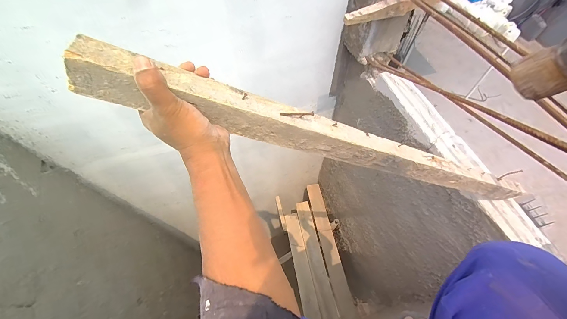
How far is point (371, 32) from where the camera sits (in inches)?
36.26

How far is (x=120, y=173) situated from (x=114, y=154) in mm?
175

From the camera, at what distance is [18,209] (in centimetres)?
87.9

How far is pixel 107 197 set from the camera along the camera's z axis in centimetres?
140.0

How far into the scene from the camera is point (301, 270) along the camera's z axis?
1.826 meters

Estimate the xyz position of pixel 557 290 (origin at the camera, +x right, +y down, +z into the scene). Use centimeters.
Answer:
(29.5, 14.1, 27.5)

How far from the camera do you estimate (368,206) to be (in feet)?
4.829

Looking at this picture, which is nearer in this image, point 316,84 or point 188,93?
point 188,93

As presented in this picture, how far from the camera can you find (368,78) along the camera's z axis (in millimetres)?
1103

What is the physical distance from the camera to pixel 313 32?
39.26 inches

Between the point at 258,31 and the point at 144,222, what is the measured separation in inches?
52.91

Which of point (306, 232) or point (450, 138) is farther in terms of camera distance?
point (306, 232)

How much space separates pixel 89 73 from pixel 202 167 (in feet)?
0.452

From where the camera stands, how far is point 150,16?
786 mm

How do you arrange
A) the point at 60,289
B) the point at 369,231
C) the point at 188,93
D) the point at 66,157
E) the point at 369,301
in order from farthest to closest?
the point at 369,301
the point at 369,231
the point at 66,157
the point at 60,289
the point at 188,93

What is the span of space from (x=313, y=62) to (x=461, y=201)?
774mm

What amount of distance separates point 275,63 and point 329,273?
145.0 centimetres

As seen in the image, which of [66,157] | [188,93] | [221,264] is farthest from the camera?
[66,157]

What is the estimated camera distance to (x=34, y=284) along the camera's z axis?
0.829 m

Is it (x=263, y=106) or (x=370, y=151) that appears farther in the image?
(x=370, y=151)

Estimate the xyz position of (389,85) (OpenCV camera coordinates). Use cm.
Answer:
(41.0, -28.7, 98.7)

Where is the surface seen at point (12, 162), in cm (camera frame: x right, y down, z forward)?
(-98.0, 1.2, 92.5)

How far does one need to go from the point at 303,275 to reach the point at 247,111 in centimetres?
175.0
